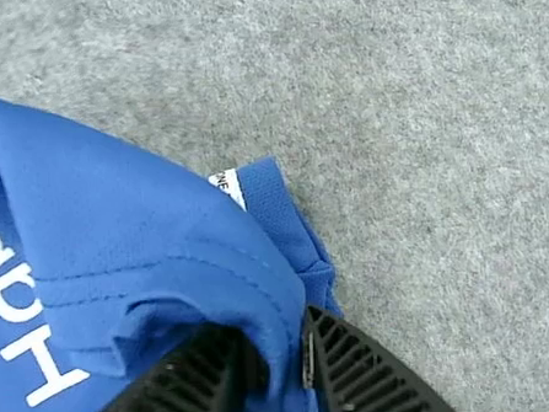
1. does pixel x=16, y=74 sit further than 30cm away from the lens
no
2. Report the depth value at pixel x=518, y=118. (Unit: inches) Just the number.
11.0
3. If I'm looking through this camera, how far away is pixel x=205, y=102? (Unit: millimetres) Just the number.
248
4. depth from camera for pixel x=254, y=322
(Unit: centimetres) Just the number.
12.1
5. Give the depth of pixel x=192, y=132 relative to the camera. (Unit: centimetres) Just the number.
24.2
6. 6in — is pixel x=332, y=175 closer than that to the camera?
no
